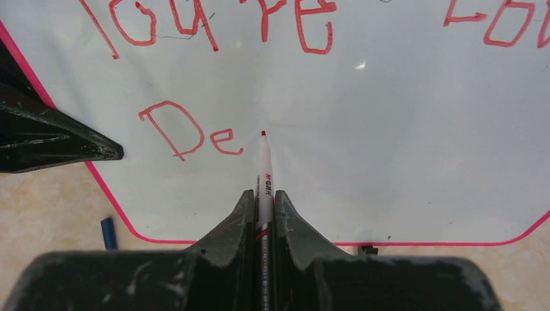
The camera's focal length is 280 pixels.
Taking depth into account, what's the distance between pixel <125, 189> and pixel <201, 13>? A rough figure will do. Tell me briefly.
Best guess: 17 cm.
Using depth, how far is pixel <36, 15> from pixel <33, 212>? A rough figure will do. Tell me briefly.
About 29 cm, straight-line.
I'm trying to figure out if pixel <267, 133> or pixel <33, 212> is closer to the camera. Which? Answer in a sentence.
Pixel <267, 133> is the nearer one.
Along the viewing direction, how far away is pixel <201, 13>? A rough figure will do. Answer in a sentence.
That's 15 cm.
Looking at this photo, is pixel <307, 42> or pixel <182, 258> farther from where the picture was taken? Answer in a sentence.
The more distant is pixel <307, 42>.
